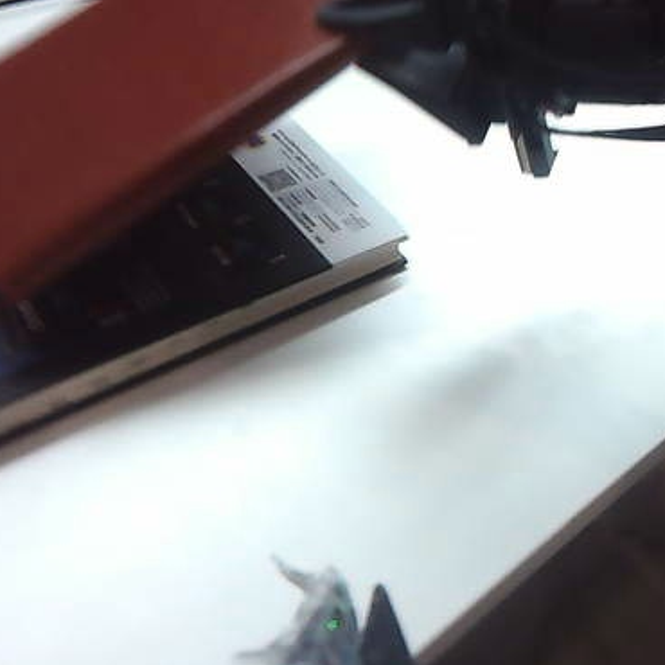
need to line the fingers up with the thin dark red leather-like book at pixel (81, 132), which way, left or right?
Left
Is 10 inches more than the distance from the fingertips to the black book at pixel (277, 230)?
No
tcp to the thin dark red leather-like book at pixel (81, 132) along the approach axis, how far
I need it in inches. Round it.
12 inches
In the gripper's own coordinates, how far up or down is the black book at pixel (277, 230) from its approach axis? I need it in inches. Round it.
4 inches down
